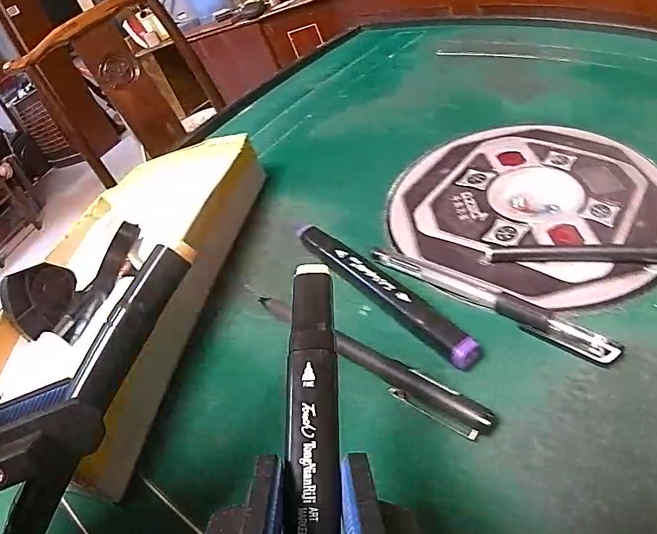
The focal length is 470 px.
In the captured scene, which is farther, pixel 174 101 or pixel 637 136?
pixel 174 101

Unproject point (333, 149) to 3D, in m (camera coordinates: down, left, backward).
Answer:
(-0.103, -0.005, -0.405)

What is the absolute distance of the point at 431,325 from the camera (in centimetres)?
21.1

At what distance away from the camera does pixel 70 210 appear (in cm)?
290.6

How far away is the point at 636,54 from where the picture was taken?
1.348 feet

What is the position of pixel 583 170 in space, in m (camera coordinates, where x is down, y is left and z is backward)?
(-0.071, -0.171, -0.282)

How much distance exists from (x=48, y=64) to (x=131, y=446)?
12.910 ft

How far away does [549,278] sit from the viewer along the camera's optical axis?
0.226 meters

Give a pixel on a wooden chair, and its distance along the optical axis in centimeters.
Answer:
(83, 50), 98.0 centimeters

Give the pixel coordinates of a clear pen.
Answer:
(513, 308)

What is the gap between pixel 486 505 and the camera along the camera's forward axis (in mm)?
155

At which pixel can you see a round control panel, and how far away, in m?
[645,195], 0.248 m

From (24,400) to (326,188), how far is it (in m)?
0.266

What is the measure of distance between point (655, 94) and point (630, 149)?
12.3 centimetres

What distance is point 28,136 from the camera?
142.60 inches

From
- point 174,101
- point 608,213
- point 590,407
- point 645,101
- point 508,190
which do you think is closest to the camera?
point 590,407

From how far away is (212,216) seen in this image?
1.015ft

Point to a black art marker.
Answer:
(311,433)

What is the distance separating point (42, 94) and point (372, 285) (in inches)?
149.86

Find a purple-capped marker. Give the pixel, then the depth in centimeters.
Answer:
[390, 296], 23.2 centimeters

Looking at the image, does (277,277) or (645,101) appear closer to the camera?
(277,277)

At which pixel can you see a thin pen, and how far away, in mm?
[606,253], 218 mm

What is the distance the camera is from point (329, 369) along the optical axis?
13.4cm
